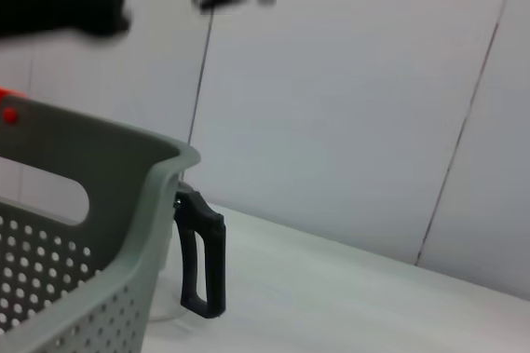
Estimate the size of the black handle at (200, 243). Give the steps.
Actual span ≈ 10.4 cm
Opposite edges: (200, 195), (200, 315)
Apparent span = 315 - 195 = 120 px
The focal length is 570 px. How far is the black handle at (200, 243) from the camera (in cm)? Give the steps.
Depth = focal length × actual span / apparent span = 570 × 10.4 / 120 = 49.4 cm
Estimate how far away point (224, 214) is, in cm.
86.6
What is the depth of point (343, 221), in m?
0.861
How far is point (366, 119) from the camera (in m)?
0.813
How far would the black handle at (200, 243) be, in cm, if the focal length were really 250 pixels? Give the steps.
Depth = focal length × actual span / apparent span = 250 × 10.4 / 120 = 21.7 cm
